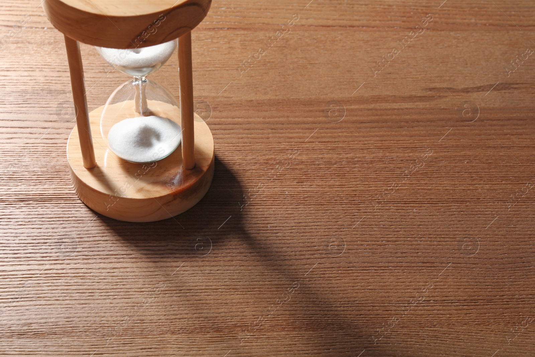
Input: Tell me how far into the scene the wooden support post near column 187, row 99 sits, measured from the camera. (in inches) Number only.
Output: 19.3
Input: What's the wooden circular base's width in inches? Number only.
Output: 3.3
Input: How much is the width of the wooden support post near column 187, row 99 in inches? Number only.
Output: 0.3
